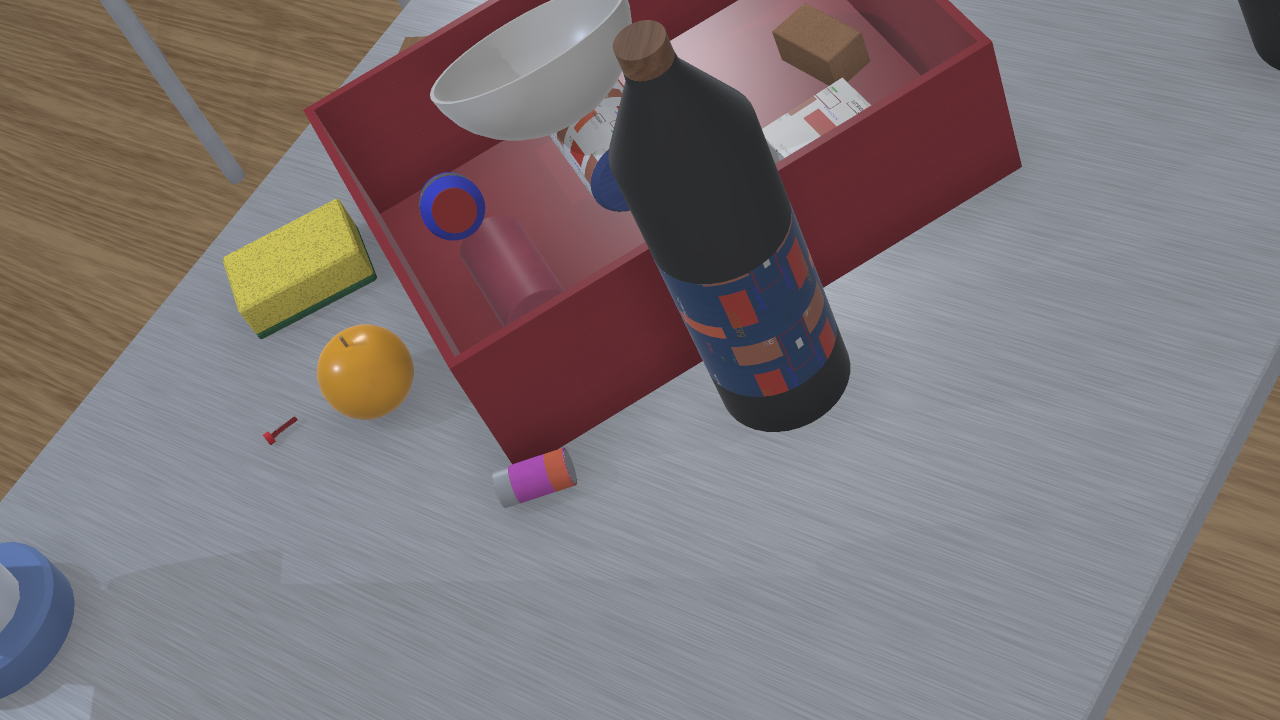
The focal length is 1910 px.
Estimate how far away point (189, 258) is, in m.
2.98
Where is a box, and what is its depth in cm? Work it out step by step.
Pixel: (821, 45)
Edge pixels: (781, 23), (861, 68)
Apparent size = √((861 − 781)² + (68 − 23)²) = 92 px
Actual size ≈ 6.9 cm
Depth = focal length × actual size ÷ apparent size = 1910 × 6.9 ÷ 92 = 143.2 cm
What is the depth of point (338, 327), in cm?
141.2
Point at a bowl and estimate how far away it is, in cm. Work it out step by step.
Pixel: (543, 88)
Edge pixels: (458, 124), (630, 17)
Apparent size = √((630 − 458)² + (124 − 17)²) = 203 px
Actual size ≈ 13.8 cm
Depth = focal length × actual size ÷ apparent size = 1910 × 13.8 ÷ 203 = 129.8 cm
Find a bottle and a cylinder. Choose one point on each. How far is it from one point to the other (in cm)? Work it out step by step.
Bottle: at (724, 236), depth ≈ 108.1 cm
Cylinder: at (508, 268), depth ≈ 131.8 cm
Difference across the image ≈ 13.9 cm
Depth difference = 131.8 − 108.1 = 23.7 cm
Distance = √(difference across the image² + depth difference²) = √(13.9² + 23.7²) = 27.5 cm
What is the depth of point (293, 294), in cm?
140.9
